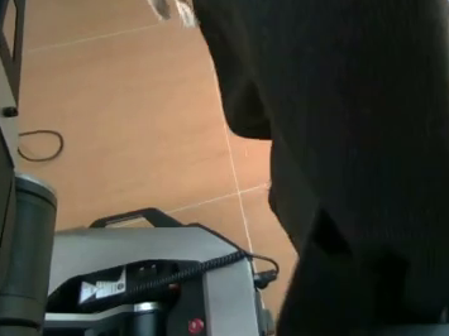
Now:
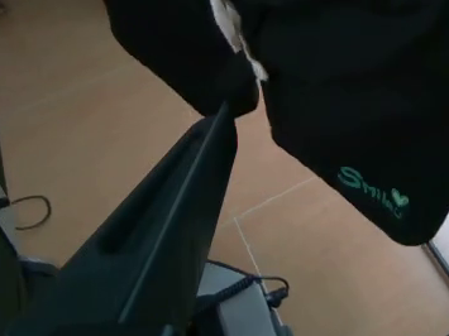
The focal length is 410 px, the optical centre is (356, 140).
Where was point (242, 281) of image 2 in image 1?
[233, 254]
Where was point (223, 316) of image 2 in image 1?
[207, 285]
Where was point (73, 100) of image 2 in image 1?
[105, 46]
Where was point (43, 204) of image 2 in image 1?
[57, 140]
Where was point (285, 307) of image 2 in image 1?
[270, 291]
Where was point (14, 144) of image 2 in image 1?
[40, 78]
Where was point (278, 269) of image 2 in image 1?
[271, 251]
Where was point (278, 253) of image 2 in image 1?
[275, 235]
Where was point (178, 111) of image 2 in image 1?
[204, 76]
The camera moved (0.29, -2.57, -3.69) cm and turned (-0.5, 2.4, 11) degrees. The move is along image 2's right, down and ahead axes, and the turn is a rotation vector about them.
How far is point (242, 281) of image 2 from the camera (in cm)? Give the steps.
Match in image 1: (233, 254)
Lens distortion: small
Without the rotation = (233, 254) rotated by (0.5, -2.4, -11) degrees = (239, 275)
Disparity in y = 275 − 281 = -6 px, too small to triangulate
Estimated depth ≈ 90.1 cm
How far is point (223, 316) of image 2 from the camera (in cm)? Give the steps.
Match in image 1: (207, 285)
Lens distortion: small
Without the rotation = (207, 285) rotated by (0.5, -2.4, -11) degrees = (219, 311)
Disparity in y = 311 − 316 = -5 px, too small to triangulate
Estimated depth ≈ 87.3 cm
